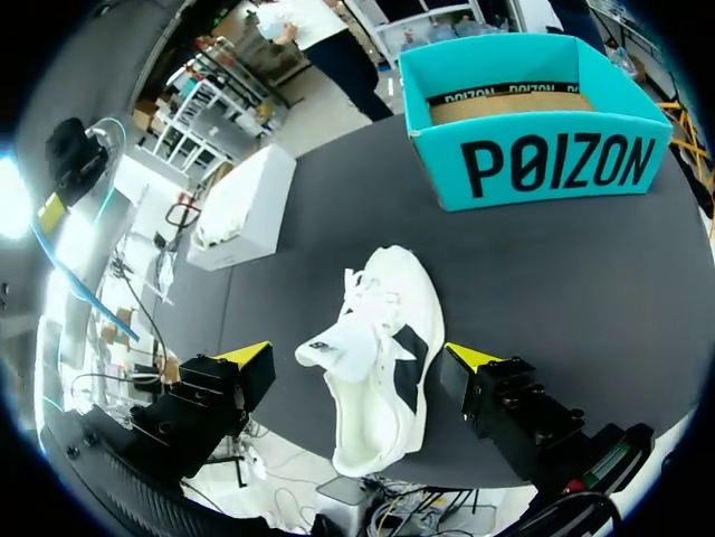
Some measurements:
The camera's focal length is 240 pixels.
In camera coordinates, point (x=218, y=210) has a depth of 71 cm.
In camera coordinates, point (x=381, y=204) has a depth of 41 cm.
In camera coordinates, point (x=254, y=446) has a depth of 129 cm.
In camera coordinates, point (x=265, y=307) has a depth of 49 cm.
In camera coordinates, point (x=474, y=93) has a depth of 36 cm.
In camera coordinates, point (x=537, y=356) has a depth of 21 cm.
